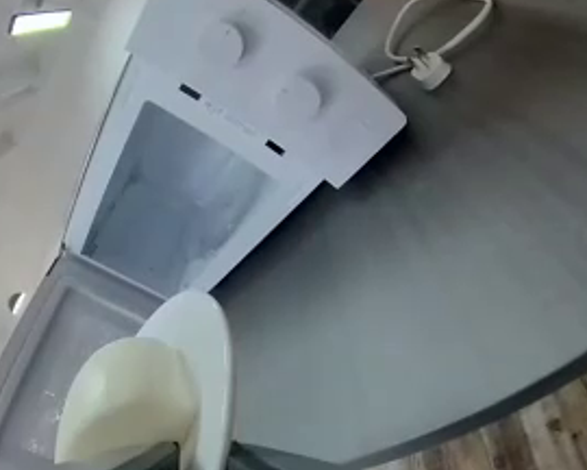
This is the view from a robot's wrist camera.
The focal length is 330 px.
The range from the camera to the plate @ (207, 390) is 0.097 meters.
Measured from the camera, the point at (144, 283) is 0.493 meters away.
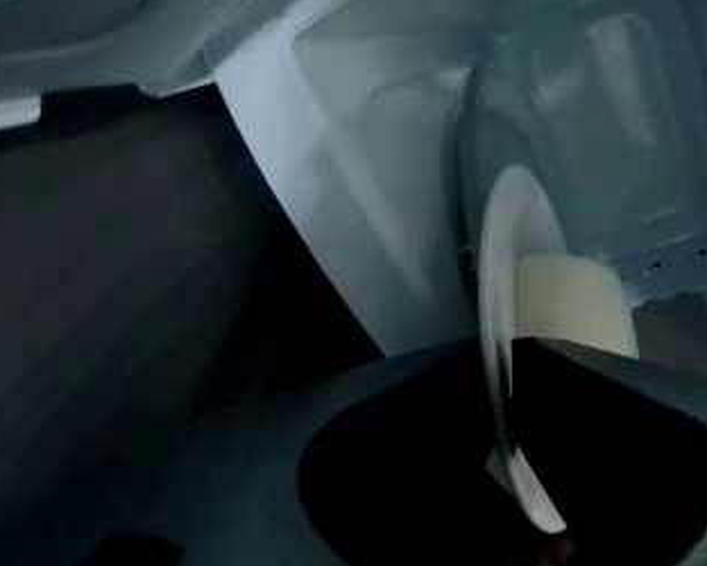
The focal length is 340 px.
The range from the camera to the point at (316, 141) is 0.090 meters.
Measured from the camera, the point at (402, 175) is 0.110 meters away.
